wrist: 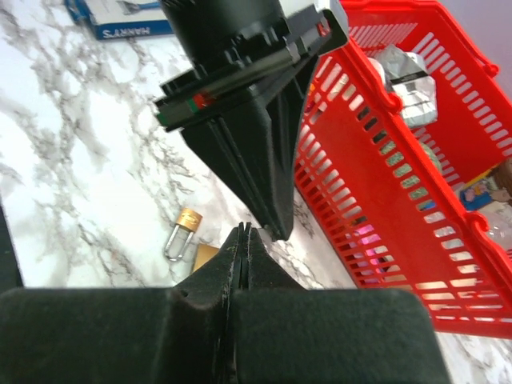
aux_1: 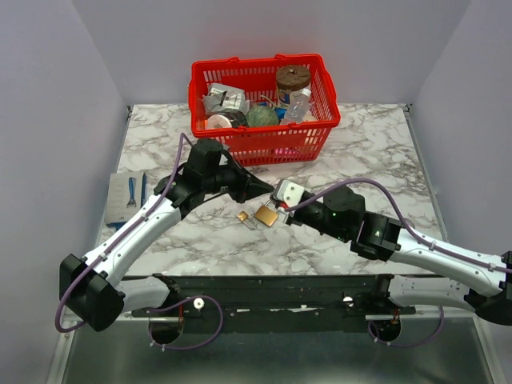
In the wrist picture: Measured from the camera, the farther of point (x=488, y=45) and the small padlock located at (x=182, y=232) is point (x=488, y=45).
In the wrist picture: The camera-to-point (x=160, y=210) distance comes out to 42.4 cm.
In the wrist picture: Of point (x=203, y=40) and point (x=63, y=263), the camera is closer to point (x=203, y=40).
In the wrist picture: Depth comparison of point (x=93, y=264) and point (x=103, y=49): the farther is point (x=103, y=49).
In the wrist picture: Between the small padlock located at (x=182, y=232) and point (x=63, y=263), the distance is 14.2 cm.
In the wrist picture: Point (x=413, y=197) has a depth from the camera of 35.9 cm.
